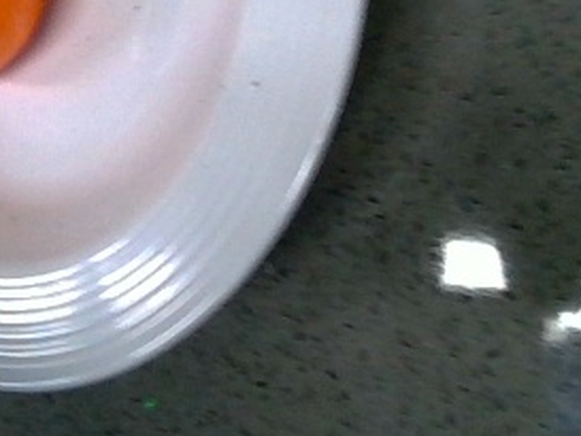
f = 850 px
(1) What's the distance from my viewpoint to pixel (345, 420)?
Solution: Roughly 8.4 in.
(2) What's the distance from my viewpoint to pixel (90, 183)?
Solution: Roughly 8.9 in.
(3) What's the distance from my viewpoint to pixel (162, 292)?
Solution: Roughly 7.6 in.
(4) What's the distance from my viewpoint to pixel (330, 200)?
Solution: Roughly 8.2 in.
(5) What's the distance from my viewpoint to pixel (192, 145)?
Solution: Roughly 7.6 in.
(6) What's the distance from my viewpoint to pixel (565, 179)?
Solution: Roughly 7.1 in.
